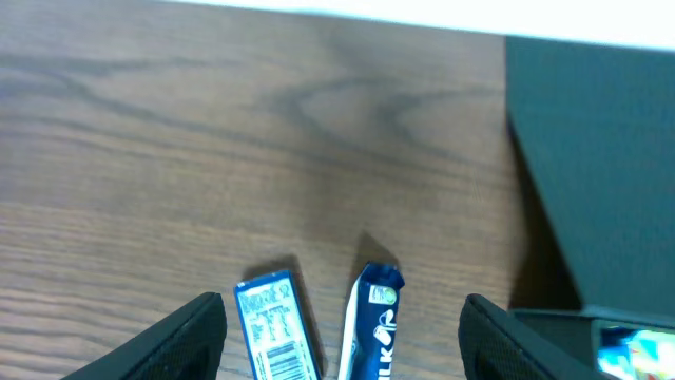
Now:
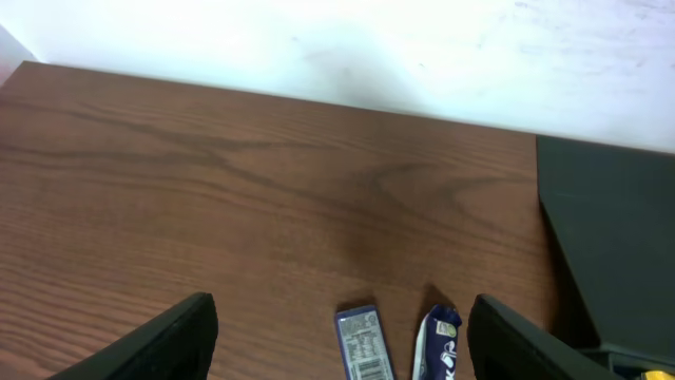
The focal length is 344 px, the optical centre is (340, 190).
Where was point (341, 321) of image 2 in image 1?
[242, 295]
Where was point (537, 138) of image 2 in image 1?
[506, 38]
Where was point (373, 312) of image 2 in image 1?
[286, 280]
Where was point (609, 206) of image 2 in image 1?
[594, 120]
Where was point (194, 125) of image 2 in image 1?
[42, 41]
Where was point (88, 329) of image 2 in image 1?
out of view
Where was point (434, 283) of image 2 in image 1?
[370, 234]
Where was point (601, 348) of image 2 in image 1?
[585, 313]
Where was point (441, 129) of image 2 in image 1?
[382, 30]
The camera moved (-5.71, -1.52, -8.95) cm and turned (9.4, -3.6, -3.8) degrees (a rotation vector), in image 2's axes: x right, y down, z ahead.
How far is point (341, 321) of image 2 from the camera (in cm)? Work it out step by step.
In image 1: (242, 295)
Lens distortion: small
Corrected for the turn = (242, 295) rotated by (-9.4, 3.6, 3.8) degrees = (251, 352)
Parallax in x = 251 - 341 = -90 px
Pixels from centre = 251 - 340 = -89 px
Depth = (focal length * move right - pixels from centre * move ahead) / parallax = (344 * (-5.71) - (-89) * (-8.95)) / (-90) = (-1964.24 - 796.55) / (-90) = -2760.79 / (-90) = 30.7 cm
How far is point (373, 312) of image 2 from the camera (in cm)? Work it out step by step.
In image 1: (286, 280)
Lens distortion: small
Corrected for the turn = (286, 280) rotated by (-9.4, 3.6, 3.8) degrees = (297, 339)
Parallax in x = 297 - 373 = -76 px
Pixels from centre = 297 - 340 = -43 px
Depth = (focal length * move right - pixels from centre * move ahead) / parallax = (344 * (-5.71) - (-43) * (-8.95)) / (-76) = (-1964.24 - 384.85) / (-76) = -2349.09 / (-76) = 30.9 cm
